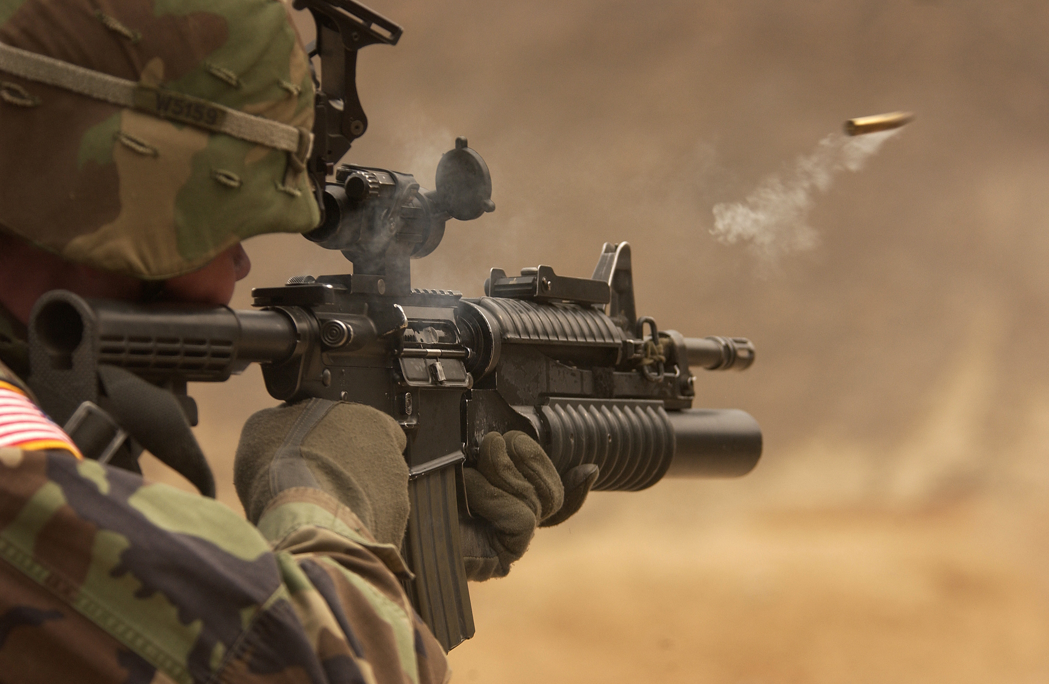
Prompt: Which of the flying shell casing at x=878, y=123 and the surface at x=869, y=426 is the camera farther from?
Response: surface at x=869, y=426

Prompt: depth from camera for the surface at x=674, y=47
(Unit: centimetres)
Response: 117.7

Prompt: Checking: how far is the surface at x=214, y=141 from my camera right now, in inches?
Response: 22.4

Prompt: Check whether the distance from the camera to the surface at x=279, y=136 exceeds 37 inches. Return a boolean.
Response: False

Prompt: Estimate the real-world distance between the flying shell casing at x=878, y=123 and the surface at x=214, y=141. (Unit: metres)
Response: 0.485

